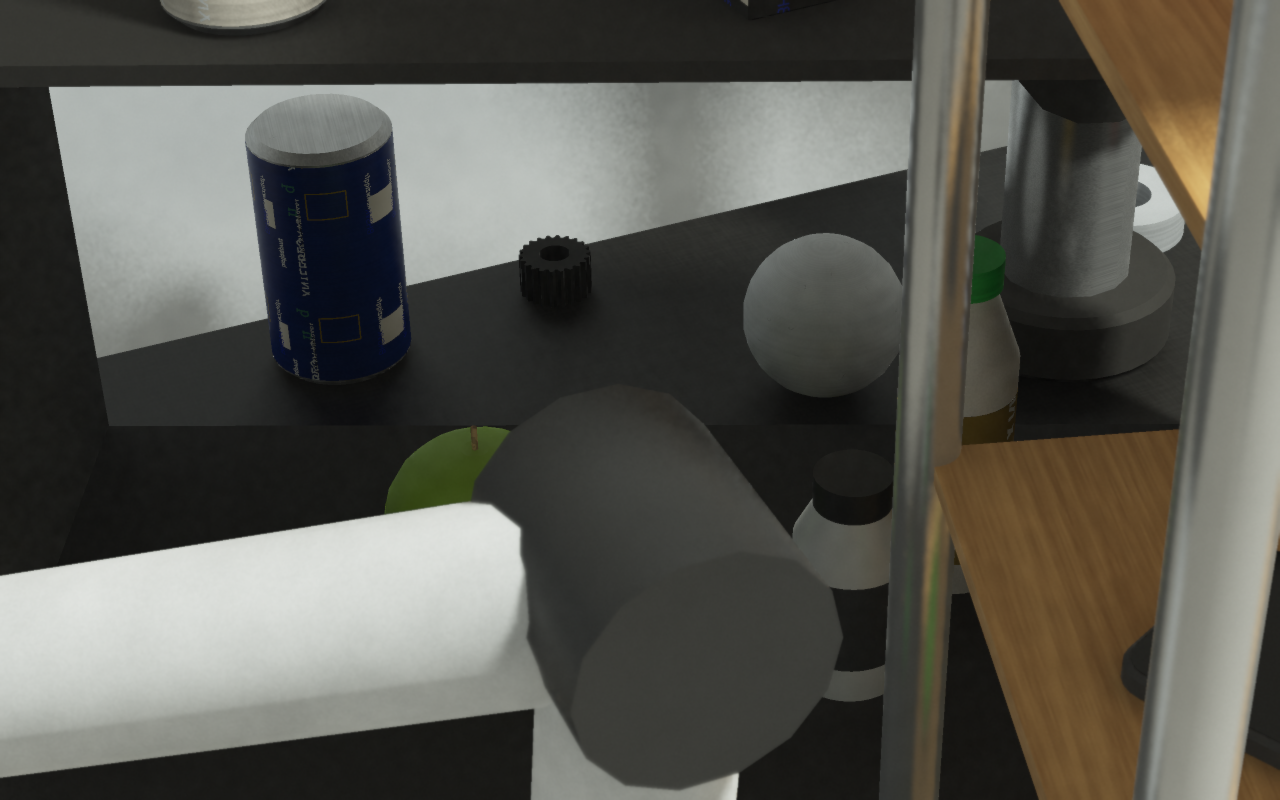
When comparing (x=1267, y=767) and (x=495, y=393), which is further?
(x=495, y=393)

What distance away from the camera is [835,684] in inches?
36.06

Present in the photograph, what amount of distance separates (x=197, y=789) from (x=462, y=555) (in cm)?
47.2

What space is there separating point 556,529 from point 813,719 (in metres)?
0.490

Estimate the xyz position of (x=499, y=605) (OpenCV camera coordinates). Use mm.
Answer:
(-26, 38, 443)

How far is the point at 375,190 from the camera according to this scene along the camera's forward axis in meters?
1.073

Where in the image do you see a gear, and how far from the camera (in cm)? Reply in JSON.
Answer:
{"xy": [555, 271], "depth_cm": 116.5}

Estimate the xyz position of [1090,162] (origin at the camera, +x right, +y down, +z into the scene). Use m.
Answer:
(0.200, -0.105, 1.066)

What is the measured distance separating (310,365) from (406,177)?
183 millimetres

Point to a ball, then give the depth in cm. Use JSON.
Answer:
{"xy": [824, 315], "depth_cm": 105.5}

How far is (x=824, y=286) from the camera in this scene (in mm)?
1057

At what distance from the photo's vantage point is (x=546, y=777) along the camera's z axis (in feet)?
1.535

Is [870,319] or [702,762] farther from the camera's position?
[870,319]

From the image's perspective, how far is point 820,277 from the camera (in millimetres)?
1059

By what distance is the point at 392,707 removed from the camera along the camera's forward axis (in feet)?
1.502

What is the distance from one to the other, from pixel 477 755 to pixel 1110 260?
1.294ft

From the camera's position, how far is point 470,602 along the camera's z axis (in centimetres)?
44.5

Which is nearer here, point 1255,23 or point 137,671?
point 1255,23

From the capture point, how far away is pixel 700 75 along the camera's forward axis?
708mm
